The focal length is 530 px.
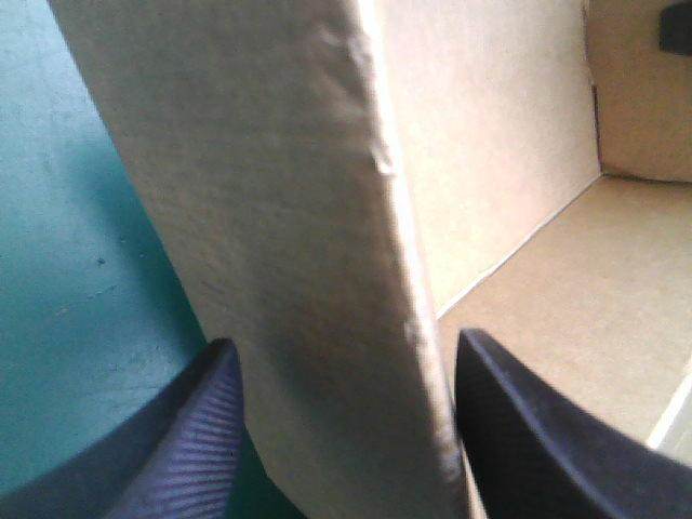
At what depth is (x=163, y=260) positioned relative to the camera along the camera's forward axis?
10.20 inches

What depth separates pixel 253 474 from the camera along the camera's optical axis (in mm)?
275

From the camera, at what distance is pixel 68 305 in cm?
23.9

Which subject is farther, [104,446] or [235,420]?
[235,420]

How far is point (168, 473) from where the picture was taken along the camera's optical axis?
0.074m

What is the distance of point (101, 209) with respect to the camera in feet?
0.810

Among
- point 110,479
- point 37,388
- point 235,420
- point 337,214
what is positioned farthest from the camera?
point 37,388

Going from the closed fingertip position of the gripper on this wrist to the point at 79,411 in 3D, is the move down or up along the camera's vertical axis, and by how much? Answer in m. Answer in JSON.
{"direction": "down", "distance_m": 0.048}

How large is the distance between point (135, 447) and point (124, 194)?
7.76 inches

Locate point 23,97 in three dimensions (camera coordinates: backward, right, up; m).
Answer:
(-0.234, -0.138, 0.059)

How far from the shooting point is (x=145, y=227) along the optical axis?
256 millimetres

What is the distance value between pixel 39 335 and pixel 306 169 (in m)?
0.198

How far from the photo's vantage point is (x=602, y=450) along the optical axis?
7.2cm

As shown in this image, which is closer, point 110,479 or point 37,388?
point 110,479

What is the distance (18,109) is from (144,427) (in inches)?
8.05

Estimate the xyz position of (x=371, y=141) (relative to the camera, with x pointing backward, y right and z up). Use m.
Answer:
(-0.078, 0.004, 0.013)

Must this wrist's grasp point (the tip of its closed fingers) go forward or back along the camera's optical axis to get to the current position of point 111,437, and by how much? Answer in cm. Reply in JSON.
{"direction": "back", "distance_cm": 4.1}

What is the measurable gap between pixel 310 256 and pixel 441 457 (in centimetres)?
4.6

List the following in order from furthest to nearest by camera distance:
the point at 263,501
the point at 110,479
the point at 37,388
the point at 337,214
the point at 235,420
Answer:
the point at 263,501 → the point at 37,388 → the point at 235,420 → the point at 337,214 → the point at 110,479

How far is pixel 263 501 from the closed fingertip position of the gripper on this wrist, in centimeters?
19.4

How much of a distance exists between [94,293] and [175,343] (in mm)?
44

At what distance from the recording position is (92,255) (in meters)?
0.244

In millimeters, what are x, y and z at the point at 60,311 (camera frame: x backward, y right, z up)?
(-237, -124, -35)

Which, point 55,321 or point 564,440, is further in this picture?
point 55,321

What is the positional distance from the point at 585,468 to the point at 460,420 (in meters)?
0.048

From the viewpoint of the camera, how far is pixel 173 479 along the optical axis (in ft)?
0.249

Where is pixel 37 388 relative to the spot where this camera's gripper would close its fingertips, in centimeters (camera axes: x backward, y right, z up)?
(-11.2, -13.2, -3.5)
